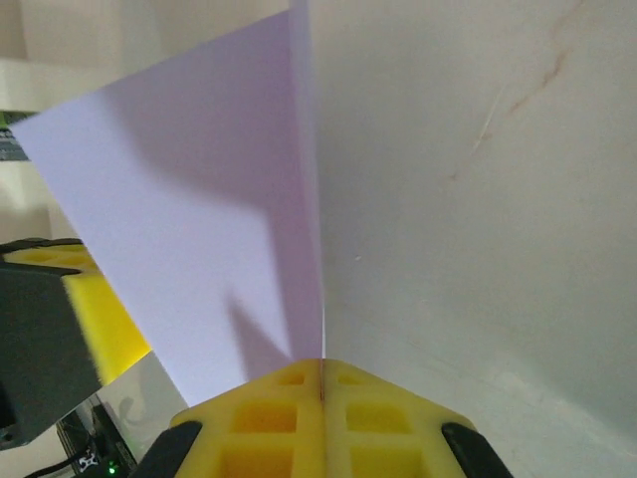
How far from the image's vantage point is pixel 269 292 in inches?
4.76

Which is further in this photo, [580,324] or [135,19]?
[135,19]

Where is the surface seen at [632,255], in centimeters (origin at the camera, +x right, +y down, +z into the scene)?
(6.3, 0.3, 7.7)

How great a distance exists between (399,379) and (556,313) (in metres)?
0.054

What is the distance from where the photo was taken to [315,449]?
5.7 centimetres

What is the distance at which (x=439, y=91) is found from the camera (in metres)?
0.100

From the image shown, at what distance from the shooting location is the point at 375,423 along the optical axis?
0.073 metres

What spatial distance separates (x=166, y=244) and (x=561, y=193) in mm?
99

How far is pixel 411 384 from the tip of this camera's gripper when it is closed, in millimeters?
41

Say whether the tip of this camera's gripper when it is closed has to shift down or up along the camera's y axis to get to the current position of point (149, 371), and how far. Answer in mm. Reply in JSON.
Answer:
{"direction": "down", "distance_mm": 72}

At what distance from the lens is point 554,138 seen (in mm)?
83

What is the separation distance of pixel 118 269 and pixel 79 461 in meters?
0.430

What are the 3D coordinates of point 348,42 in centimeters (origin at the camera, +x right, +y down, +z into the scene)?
(1.0, -5.9, 11.7)

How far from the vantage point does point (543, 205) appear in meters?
0.087

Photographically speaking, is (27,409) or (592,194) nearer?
(592,194)

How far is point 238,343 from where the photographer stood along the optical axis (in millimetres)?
125

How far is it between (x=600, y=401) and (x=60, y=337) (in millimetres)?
141

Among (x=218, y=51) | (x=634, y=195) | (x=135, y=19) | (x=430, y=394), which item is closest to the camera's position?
(x=634, y=195)

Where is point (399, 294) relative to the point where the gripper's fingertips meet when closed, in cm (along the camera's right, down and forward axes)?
(2.4, -1.7, 2.6)

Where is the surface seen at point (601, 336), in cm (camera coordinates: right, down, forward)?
(6.1, 2.1, 8.3)

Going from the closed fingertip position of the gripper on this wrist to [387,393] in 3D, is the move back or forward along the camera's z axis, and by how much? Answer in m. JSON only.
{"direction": "back", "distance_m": 0.020}

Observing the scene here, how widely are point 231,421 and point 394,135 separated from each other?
0.084m

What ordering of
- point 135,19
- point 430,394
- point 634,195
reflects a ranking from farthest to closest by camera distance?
point 135,19
point 430,394
point 634,195

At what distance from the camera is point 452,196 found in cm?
10.2

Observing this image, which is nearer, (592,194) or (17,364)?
(592,194)

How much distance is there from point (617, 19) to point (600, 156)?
0.082ft

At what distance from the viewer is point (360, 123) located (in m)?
0.119
